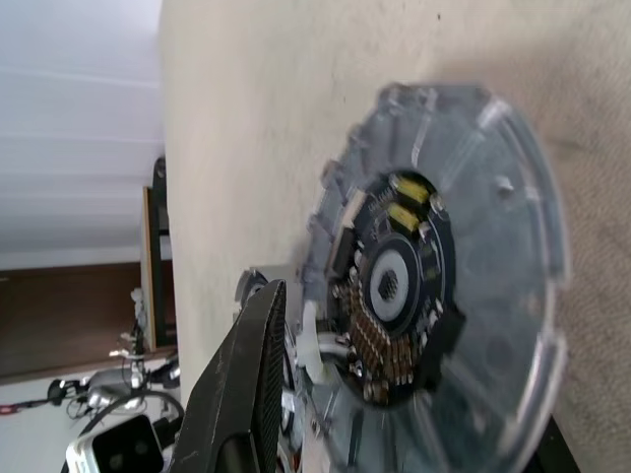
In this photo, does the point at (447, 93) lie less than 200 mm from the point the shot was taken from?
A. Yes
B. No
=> A
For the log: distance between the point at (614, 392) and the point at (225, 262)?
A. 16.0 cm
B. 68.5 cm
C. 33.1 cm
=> C
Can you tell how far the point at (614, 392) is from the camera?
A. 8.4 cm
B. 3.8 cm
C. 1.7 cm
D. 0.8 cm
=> A
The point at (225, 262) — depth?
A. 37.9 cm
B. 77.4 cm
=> A
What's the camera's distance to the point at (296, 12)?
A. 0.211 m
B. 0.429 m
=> A
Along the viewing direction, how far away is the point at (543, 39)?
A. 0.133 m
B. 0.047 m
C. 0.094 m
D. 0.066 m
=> C
